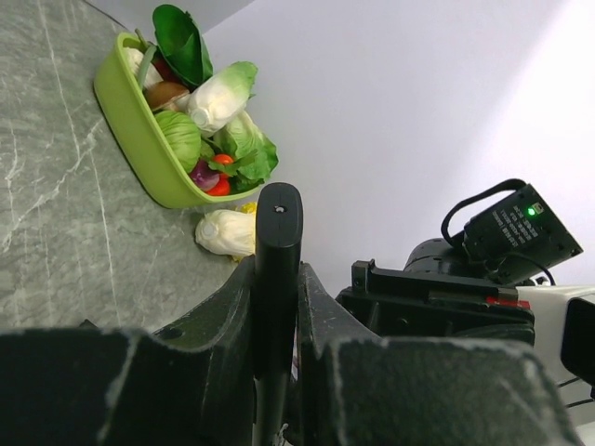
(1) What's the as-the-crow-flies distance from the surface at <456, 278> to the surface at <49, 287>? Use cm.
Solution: 34.1
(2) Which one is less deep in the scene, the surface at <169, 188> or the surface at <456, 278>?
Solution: surface at <456, 278>
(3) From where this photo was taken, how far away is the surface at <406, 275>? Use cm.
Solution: 21.1
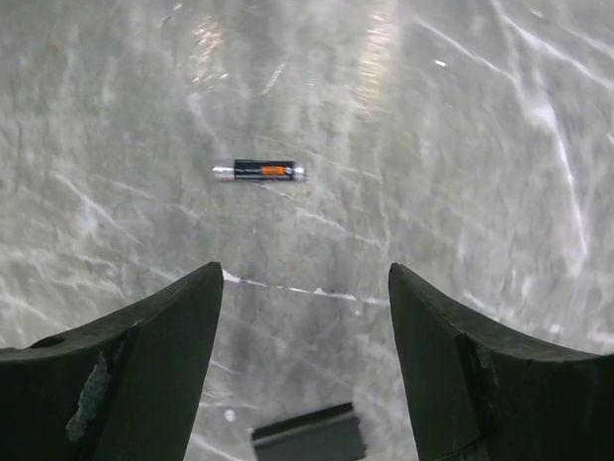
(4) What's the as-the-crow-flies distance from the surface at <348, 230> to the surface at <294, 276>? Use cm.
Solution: 3.7
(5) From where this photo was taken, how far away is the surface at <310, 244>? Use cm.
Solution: 20.2
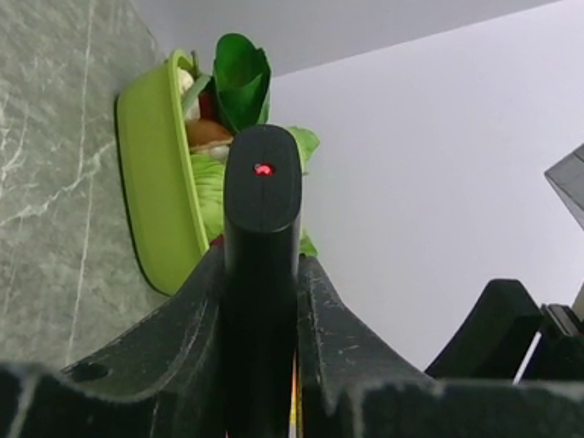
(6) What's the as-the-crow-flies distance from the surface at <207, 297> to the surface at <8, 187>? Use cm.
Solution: 34.6
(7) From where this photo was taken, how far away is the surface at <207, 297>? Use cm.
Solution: 11.0
